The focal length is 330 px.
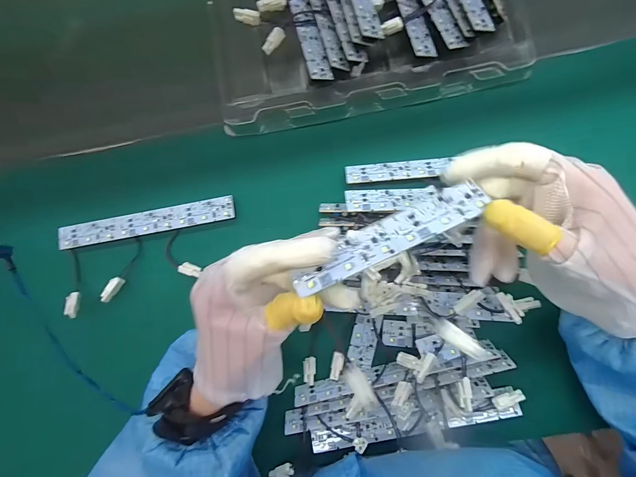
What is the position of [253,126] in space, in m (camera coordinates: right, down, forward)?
(-0.069, -0.120, 0.357)

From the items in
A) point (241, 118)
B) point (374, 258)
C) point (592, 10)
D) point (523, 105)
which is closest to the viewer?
point (374, 258)

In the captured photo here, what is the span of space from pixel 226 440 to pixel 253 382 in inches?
2.30

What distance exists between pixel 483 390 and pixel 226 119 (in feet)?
1.19

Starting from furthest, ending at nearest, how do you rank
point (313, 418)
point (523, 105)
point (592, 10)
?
point (523, 105)
point (592, 10)
point (313, 418)

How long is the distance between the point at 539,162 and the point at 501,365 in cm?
19.6

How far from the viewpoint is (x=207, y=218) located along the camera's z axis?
1.149 ft

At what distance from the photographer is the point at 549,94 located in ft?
2.57

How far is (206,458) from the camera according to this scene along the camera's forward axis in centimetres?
23.0

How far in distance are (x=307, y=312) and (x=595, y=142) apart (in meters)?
0.89

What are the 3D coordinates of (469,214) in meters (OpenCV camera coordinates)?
(0.090, -0.014, 0.199)

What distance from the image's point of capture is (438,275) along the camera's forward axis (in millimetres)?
319

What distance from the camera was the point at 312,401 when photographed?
0.31 m

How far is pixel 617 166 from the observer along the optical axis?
716 millimetres

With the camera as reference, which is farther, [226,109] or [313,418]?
[226,109]

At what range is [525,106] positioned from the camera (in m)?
0.83

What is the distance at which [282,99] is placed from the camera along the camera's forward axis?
350 millimetres

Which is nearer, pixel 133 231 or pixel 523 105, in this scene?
pixel 133 231

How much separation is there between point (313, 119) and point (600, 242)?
0.892 ft

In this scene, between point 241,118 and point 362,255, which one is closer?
point 362,255

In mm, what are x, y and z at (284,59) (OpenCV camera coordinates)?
(-38, -200, 373)

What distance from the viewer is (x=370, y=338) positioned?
1.071 feet

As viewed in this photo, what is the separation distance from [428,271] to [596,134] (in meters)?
0.71
